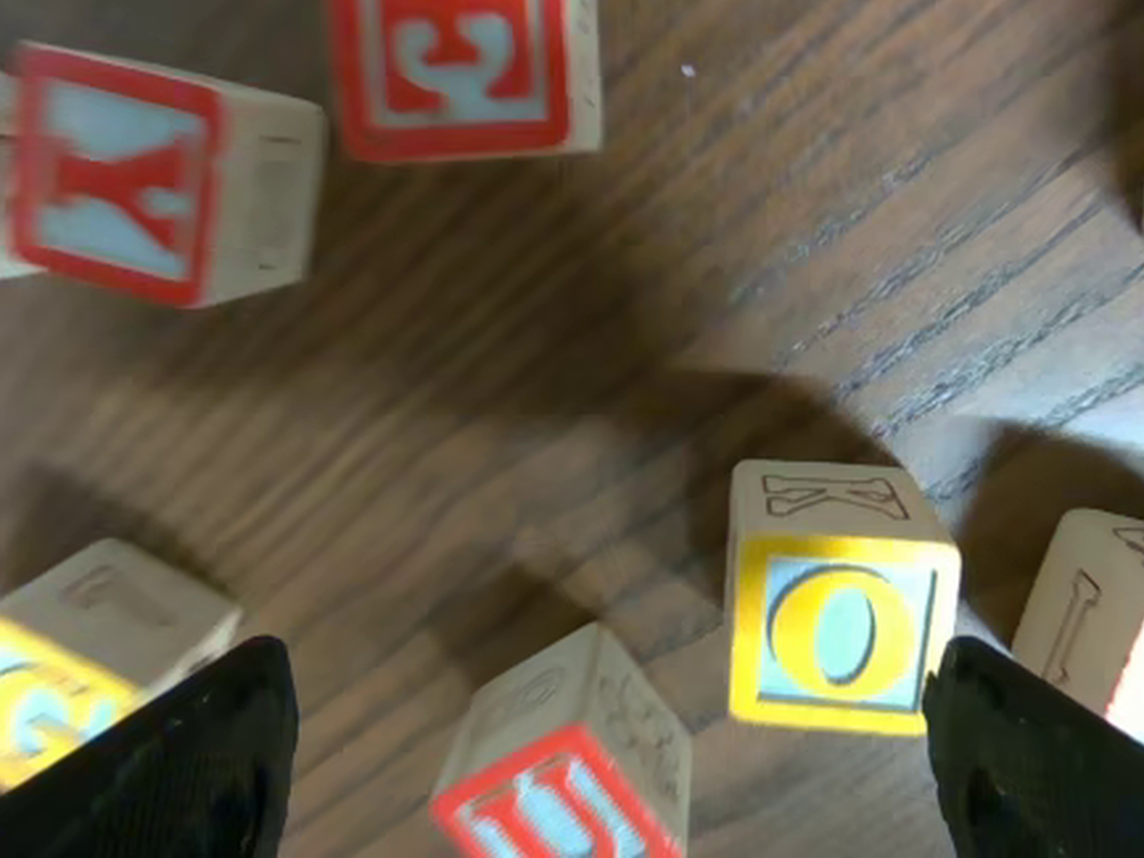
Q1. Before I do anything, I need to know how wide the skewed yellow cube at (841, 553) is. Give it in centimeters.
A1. 3 centimeters

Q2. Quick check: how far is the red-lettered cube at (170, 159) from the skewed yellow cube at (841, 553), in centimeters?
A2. 10 centimeters

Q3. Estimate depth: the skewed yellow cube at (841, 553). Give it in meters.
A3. 0.11 meters

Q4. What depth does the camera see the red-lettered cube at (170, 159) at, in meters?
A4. 0.11 meters

